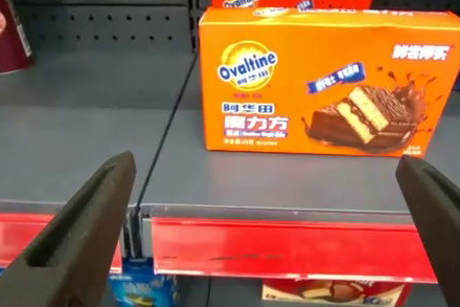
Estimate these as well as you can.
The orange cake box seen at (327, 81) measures 4.2 inches across.
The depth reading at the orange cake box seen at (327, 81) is 9.7 inches.
